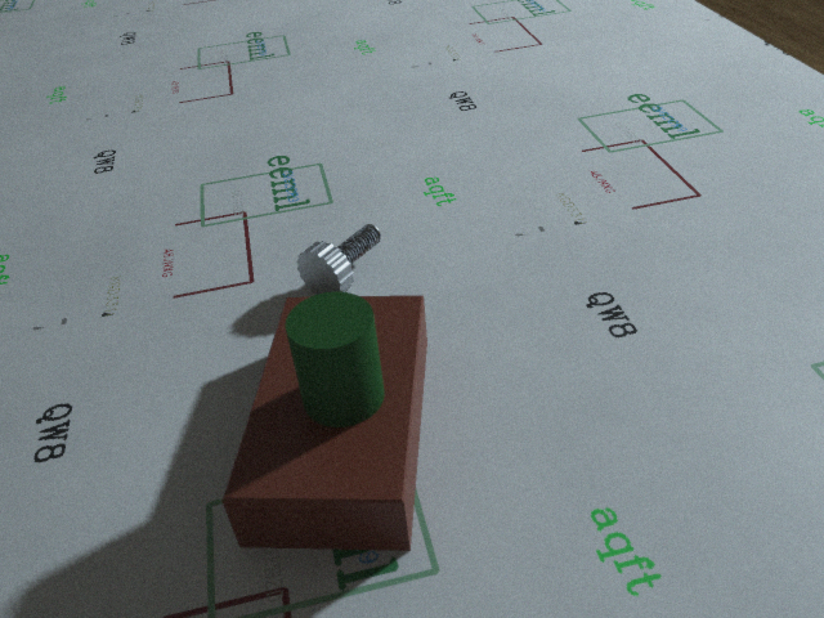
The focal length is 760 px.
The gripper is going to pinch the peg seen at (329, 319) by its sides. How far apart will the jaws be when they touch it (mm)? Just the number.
21
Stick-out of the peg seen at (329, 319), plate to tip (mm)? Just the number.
26
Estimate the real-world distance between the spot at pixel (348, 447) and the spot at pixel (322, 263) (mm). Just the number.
81
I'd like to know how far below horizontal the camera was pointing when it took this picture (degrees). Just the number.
39
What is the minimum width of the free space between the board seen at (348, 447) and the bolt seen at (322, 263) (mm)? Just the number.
17
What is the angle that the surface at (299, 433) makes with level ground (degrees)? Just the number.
0
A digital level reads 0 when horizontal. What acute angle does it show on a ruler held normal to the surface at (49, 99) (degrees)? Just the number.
90
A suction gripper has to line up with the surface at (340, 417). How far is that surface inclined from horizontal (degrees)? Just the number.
90
